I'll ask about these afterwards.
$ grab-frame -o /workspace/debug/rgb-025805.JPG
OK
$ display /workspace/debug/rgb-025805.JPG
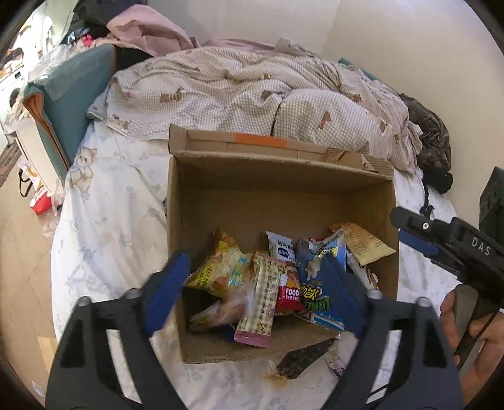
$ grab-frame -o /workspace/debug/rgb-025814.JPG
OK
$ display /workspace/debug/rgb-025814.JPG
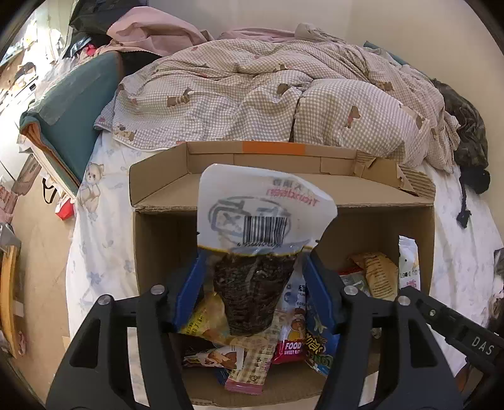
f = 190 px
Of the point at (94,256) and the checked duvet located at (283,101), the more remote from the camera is the checked duvet located at (283,101).
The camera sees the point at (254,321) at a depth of 4.7 in.
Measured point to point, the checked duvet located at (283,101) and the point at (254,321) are 15.1 in apart.
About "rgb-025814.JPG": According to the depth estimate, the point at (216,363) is 5.3 in from the camera.
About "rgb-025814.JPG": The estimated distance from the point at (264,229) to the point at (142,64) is 31.0 in.
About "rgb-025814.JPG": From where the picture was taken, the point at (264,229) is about 3.7 in away.
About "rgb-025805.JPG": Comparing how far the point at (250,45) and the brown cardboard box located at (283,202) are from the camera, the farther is the point at (250,45).
